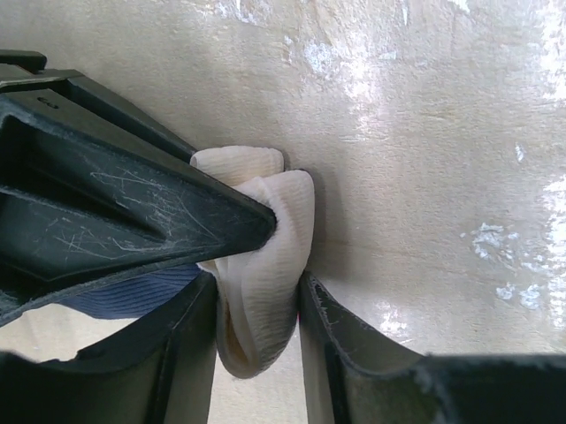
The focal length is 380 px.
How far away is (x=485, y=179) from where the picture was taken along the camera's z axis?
0.425 feet

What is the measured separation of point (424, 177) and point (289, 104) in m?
0.06

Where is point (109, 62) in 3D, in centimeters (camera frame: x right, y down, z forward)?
(-7.3, -6.3, 15.9)

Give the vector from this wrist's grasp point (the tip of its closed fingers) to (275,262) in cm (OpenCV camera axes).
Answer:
(0.6, -0.8, -2.1)

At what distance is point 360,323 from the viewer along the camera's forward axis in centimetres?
9.1

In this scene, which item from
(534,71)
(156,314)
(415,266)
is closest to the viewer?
(156,314)

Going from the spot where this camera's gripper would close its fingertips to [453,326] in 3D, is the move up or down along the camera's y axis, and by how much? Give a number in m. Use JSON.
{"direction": "down", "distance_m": 0.019}

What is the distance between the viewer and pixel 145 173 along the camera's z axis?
111 millimetres

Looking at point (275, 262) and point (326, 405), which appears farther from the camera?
point (275, 262)

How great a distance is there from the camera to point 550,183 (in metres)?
0.12

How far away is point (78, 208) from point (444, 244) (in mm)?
123

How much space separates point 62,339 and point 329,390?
0.21 m

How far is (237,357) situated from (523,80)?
127 mm

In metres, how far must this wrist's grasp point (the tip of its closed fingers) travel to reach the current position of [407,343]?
0.07

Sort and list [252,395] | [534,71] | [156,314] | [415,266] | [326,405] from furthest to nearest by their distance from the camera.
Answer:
1. [252,395]
2. [415,266]
3. [534,71]
4. [156,314]
5. [326,405]

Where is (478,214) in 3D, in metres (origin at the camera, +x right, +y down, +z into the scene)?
(0.068, 0.001, 0.133)

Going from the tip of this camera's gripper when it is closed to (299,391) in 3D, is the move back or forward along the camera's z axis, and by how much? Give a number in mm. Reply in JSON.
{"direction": "forward", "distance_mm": 29}

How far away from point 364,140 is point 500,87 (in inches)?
1.78

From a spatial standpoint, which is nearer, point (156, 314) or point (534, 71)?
point (156, 314)

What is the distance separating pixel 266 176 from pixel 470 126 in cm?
7.1

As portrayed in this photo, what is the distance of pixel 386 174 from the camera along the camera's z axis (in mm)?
139

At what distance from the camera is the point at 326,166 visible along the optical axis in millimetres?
144

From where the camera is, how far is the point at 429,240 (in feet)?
0.46

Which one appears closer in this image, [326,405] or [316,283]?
[326,405]

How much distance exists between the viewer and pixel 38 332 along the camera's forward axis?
0.729ft

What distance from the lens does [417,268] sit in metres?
0.14

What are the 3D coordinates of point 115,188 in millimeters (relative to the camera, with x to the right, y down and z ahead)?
(-50, -7, 114)
